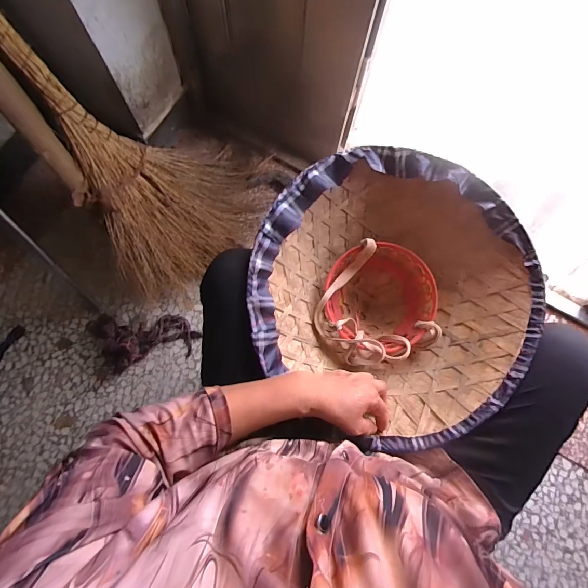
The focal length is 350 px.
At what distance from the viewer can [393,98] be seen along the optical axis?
1.77 m

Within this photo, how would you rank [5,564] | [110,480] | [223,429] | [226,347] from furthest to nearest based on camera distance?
1. [226,347]
2. [223,429]
3. [110,480]
4. [5,564]

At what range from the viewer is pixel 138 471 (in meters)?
0.31

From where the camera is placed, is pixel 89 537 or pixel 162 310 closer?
pixel 89 537

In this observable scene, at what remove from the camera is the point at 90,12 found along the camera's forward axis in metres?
0.64

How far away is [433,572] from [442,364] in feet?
1.15

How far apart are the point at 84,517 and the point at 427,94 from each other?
2093 millimetres

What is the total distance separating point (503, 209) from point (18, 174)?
126.7 cm

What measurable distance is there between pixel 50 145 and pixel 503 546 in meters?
1.30

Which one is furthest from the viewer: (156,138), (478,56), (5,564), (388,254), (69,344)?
(478,56)

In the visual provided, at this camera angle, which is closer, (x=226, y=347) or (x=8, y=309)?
(x=226, y=347)

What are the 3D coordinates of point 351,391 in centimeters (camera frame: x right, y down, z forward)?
(7.1, 12.0, 42.2)

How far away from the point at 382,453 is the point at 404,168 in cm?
42.3

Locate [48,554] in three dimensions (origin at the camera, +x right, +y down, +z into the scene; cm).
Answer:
(-15.7, 16.6, 22.1)

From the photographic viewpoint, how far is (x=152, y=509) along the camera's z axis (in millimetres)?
277

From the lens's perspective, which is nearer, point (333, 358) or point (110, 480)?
point (110, 480)

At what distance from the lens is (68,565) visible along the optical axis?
214mm

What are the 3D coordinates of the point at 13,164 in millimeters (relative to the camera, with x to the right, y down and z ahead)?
(-816, -376, 1007)

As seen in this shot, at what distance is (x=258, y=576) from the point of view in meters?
0.21

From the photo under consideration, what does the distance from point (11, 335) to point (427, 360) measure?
99.0cm

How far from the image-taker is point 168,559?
219mm

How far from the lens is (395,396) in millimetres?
527

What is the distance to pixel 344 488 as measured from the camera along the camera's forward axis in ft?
0.91
